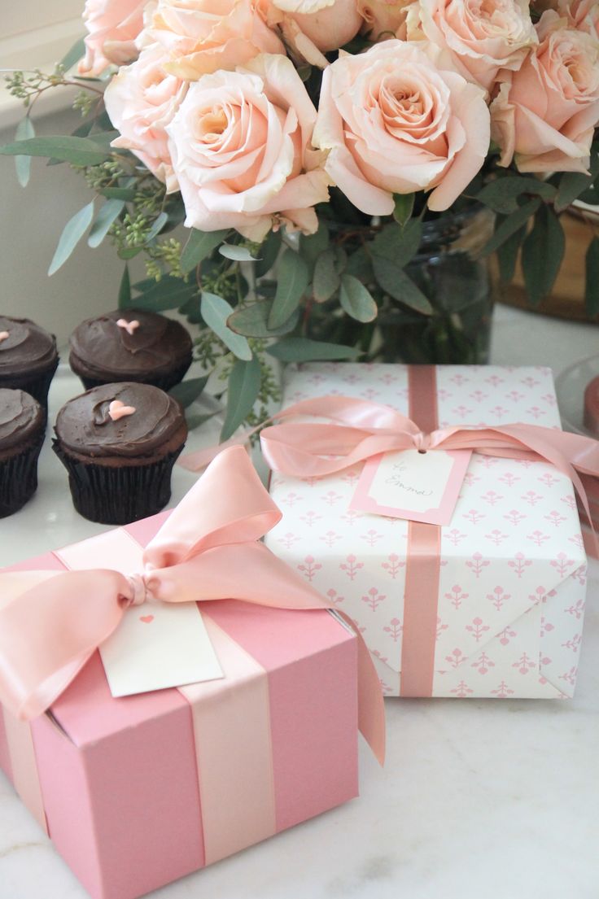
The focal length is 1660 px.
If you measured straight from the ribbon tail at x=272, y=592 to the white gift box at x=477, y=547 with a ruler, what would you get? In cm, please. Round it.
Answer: 12 cm
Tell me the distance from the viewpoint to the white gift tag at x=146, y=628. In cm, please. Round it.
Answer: 78 cm
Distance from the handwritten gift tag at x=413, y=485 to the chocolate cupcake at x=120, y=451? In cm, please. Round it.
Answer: 16 cm
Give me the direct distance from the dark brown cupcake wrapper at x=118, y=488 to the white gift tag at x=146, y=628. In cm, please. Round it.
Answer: 18 cm
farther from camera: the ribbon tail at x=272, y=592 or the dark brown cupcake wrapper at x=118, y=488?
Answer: the dark brown cupcake wrapper
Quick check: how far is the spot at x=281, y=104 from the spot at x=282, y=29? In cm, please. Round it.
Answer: 4 cm
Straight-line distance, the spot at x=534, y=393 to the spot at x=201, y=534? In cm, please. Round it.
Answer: 27 cm
